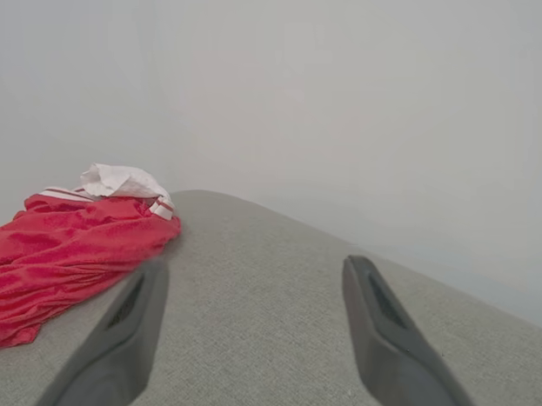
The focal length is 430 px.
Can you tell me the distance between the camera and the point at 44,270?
1.231ft

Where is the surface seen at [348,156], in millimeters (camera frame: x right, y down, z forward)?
(111, -68, 627)

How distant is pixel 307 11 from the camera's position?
59.0cm

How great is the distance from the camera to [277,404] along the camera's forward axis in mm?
298

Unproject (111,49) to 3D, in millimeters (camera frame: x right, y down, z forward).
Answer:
(-338, -327, 890)

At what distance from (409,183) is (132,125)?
24.73 inches

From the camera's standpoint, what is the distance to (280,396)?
30.4 centimetres

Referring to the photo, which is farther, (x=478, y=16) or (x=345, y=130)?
(x=345, y=130)

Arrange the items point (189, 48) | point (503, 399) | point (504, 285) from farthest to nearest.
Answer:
point (189, 48) > point (504, 285) > point (503, 399)

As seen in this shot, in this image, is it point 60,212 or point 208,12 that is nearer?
point 60,212

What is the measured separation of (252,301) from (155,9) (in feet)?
2.118

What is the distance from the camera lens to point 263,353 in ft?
1.113

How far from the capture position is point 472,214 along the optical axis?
0.541 meters

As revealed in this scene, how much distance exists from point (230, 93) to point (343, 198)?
270 millimetres

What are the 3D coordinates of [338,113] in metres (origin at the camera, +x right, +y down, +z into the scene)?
(0.095, -0.127, 0.615)

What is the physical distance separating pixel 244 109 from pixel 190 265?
36.8cm

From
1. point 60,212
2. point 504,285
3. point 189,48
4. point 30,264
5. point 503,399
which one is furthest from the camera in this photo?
point 189,48

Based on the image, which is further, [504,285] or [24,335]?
[504,285]

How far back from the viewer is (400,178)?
0.587 m

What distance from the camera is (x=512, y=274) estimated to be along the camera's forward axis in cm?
53.6

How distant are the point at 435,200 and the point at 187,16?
0.517 m

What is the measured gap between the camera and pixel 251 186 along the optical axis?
0.784m

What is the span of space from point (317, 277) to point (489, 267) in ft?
0.834
